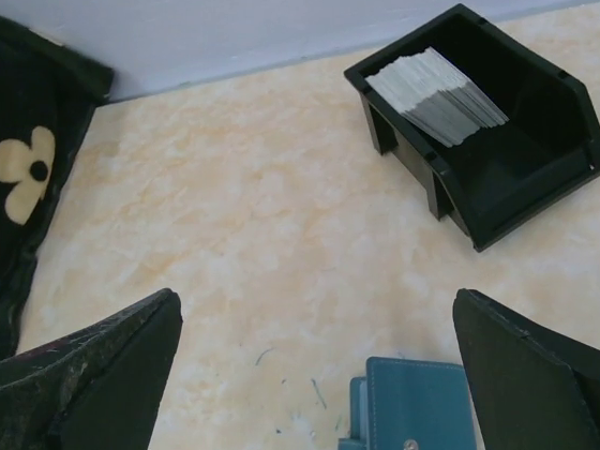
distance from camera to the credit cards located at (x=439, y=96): 0.36 metres
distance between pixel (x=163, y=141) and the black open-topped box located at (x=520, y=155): 0.38 metres
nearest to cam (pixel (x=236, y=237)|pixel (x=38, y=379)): pixel (x=38, y=379)
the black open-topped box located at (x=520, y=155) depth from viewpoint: 0.38 metres
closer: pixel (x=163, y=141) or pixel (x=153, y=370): pixel (x=153, y=370)
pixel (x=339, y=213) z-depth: 0.41 metres
